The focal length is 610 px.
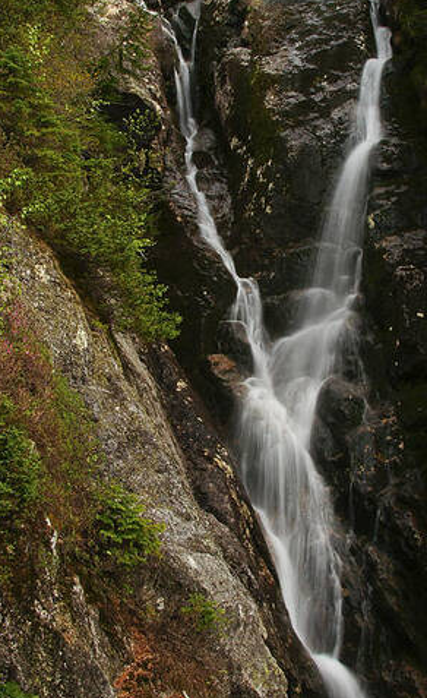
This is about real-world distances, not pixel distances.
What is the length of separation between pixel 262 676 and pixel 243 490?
3.72 meters

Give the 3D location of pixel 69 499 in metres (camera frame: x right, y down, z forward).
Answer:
(-1.35, 1.41, 6.15)

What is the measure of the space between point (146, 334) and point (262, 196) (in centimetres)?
532

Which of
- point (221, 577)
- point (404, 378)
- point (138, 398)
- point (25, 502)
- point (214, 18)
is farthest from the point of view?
point (214, 18)

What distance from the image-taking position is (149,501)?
301 inches

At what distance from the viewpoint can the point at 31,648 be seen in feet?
16.5

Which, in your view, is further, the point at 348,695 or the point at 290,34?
the point at 290,34

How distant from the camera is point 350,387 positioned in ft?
39.1

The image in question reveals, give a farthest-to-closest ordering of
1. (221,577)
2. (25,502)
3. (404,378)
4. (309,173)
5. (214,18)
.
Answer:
(214,18) → (309,173) → (404,378) → (221,577) → (25,502)

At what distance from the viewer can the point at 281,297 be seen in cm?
1315

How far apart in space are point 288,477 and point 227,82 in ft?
33.5

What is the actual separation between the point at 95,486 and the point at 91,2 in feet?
39.4

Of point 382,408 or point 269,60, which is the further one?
point 269,60

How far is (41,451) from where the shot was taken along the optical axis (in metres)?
5.99

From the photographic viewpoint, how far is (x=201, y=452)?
10611mm

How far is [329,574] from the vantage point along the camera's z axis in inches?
432

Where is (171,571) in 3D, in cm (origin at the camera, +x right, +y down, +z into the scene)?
(-42, 235, 689)

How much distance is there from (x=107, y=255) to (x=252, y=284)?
4.75 meters

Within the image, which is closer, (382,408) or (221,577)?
(221,577)

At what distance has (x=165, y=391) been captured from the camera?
36.4 feet

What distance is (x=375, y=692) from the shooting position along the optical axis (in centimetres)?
1020

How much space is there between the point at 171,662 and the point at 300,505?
5495mm

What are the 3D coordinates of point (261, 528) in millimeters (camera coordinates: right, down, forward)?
(850, 3062, 10875)
